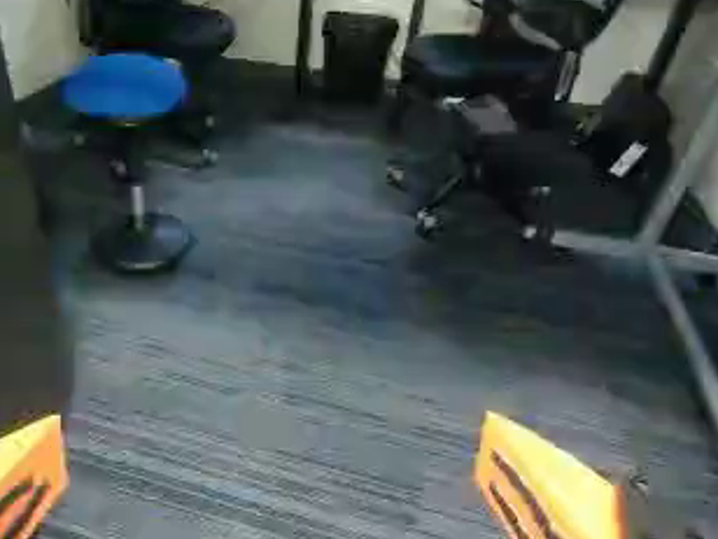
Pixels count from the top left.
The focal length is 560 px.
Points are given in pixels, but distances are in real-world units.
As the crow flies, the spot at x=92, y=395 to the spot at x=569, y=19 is 1.69 m.
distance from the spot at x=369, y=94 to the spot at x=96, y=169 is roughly 1.55 m
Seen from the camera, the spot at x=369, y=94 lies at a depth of 3.10 m.
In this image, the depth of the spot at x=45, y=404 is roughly 1.05 m.
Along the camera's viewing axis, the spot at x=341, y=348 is 1.51 m out.
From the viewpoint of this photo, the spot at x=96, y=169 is 2.16 m away.
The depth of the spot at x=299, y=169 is 2.38 m.
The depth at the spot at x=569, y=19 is 1.78 m.
